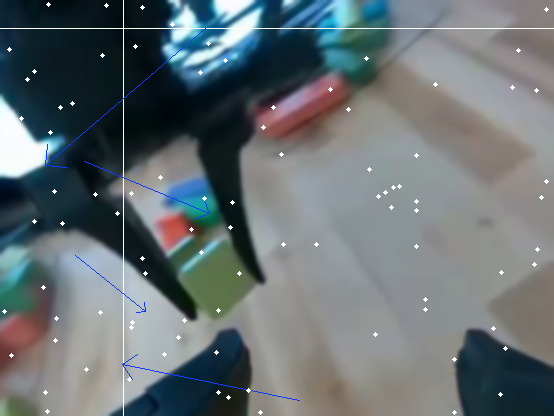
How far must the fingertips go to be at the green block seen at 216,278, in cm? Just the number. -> 14.2
